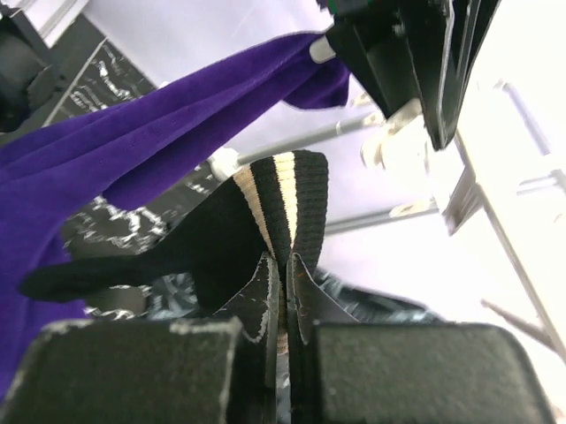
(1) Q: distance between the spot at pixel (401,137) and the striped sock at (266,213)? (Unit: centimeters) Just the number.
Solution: 8.7
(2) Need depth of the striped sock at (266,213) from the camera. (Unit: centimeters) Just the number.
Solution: 13.4
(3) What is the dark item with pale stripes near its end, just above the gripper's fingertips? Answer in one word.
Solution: Sock
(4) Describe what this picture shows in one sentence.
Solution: A tilted view from a gripper camera shows black gripper fingers near a dark sock with cream stripes, while another black gripper holds a piece of purple fabric in front of a pale background.
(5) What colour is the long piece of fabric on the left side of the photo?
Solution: The long piece of fabric on the left is purple.
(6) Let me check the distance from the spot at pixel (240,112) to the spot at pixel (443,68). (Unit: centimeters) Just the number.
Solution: 15.7
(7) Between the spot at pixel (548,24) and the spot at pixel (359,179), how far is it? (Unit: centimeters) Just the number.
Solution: 43.5
